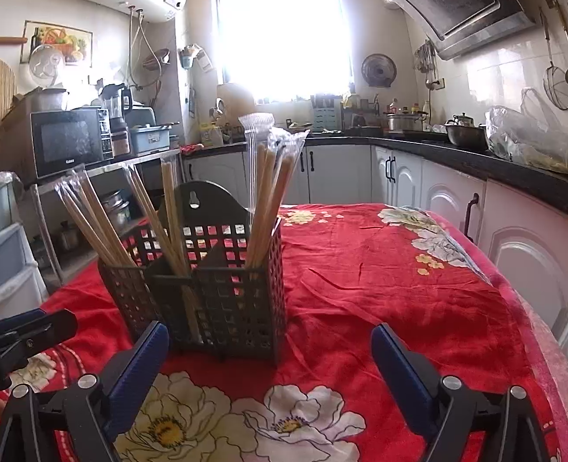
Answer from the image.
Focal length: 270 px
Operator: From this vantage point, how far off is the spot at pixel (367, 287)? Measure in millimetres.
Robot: approx. 319 mm
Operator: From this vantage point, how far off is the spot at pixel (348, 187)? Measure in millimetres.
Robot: approx. 1697 mm
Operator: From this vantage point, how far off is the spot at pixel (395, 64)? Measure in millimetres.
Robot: approx. 1792 mm
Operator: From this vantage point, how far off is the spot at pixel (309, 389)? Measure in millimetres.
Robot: approx. 200 mm
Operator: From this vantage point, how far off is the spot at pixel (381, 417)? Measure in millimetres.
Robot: approx. 162 mm
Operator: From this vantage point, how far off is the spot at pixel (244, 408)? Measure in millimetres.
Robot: approx. 184 mm
